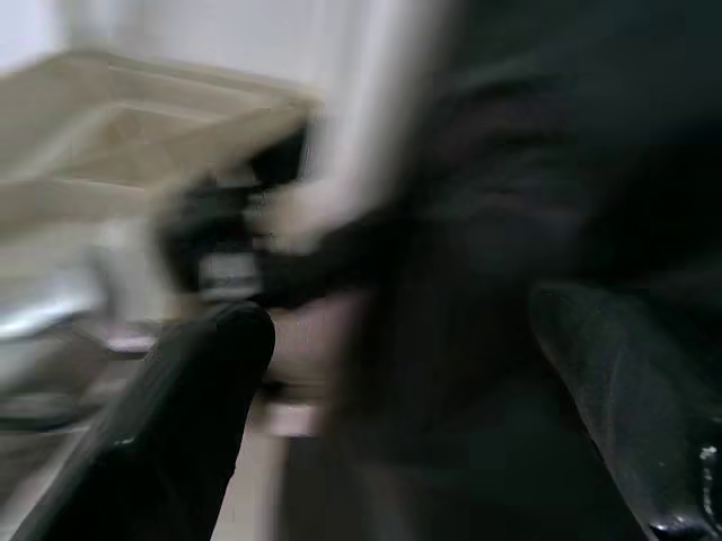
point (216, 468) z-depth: 7.5 cm
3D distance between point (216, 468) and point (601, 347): 6.6 cm
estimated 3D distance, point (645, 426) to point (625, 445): 0.5 cm
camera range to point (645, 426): 6.4 cm
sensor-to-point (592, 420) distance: 7.6 cm
